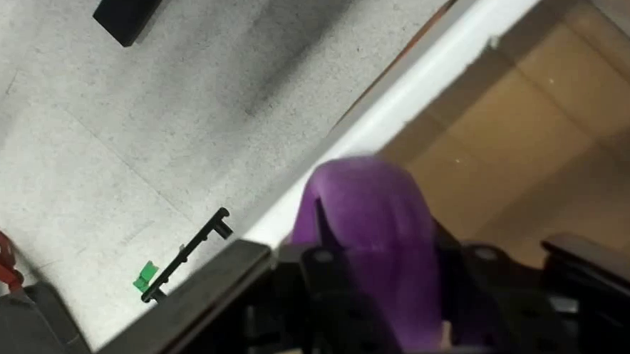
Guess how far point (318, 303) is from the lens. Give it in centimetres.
10.3 centimeters
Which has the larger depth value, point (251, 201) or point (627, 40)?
point (251, 201)
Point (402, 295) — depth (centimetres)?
10.4 centimeters
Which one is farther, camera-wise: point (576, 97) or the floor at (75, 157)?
the floor at (75, 157)
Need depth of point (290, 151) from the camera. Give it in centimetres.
83.0 centimeters
